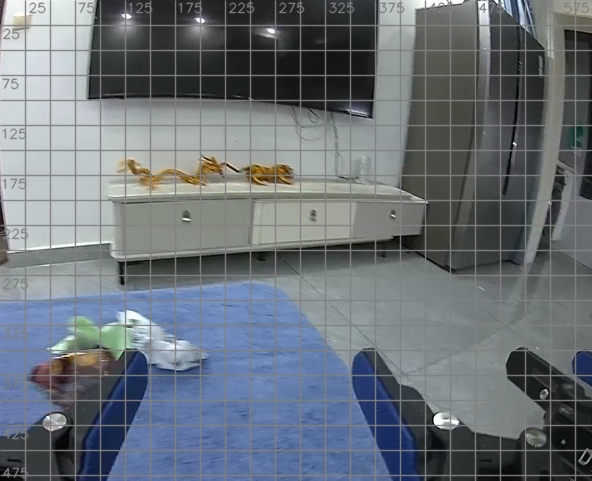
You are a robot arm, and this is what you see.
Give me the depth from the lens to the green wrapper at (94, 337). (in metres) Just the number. 0.32
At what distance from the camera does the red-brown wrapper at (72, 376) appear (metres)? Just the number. 0.27
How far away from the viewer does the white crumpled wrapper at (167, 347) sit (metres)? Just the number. 0.34
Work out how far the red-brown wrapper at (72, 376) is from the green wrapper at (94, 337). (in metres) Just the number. 0.06
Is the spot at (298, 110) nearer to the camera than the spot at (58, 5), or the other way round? spot at (58, 5)
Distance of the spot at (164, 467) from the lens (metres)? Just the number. 0.23
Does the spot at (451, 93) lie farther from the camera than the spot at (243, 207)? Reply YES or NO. YES
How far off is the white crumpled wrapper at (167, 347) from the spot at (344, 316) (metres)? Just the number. 1.16
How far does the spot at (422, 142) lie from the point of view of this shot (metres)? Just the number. 2.14
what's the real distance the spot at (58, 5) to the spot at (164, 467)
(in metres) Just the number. 1.83
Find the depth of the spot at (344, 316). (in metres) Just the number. 1.43
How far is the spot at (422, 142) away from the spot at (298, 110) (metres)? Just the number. 0.90
